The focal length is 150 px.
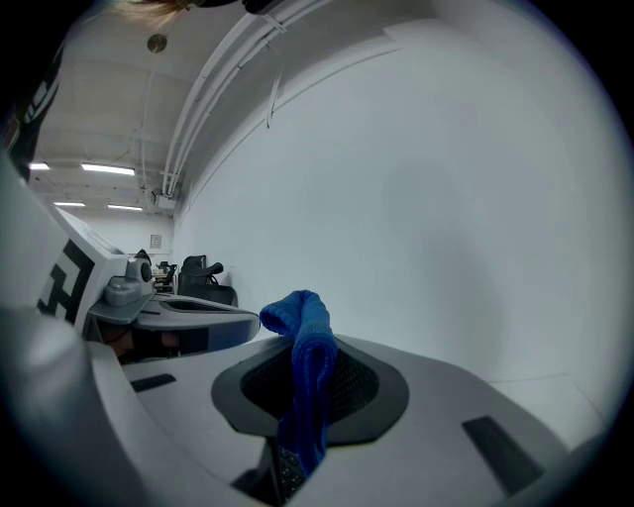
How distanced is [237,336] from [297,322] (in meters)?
0.059

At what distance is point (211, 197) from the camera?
126.3 centimetres

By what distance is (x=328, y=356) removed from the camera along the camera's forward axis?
0.246 ft

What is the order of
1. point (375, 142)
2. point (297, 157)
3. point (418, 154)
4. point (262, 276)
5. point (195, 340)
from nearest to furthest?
point (195, 340)
point (418, 154)
point (375, 142)
point (297, 157)
point (262, 276)

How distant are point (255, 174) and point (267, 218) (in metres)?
0.344

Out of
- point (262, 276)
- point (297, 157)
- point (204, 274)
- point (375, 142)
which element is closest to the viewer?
point (375, 142)

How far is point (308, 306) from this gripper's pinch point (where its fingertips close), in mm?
19

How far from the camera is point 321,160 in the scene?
0.526 metres

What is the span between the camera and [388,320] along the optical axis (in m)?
0.393

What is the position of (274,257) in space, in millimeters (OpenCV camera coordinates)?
(-187, 0, 674)

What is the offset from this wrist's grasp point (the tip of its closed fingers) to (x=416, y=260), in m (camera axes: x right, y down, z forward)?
(0.275, -0.045, 0.246)

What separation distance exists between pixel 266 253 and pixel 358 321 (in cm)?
50.6

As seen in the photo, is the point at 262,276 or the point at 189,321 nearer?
the point at 189,321

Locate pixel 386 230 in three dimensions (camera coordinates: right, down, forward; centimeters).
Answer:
(20.3, -7.9, 39.9)

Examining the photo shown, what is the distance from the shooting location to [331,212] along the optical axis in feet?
1.655

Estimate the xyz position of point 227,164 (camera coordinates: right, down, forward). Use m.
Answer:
(-0.780, -0.825, 1.085)

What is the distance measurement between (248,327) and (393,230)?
0.411 m

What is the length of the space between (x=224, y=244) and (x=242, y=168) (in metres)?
0.563

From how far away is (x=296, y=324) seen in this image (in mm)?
99

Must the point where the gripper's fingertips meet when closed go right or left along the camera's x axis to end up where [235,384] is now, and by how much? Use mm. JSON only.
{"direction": "left", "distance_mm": 24}

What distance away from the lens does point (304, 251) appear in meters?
0.573

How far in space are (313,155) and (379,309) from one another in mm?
624

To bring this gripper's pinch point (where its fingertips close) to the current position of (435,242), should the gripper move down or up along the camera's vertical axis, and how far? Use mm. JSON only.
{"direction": "up", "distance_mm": 94}

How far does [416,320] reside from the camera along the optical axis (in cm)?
34.6

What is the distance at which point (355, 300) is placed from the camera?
1.500 ft

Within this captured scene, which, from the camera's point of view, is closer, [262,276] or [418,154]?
[418,154]

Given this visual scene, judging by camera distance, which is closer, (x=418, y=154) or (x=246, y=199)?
(x=418, y=154)
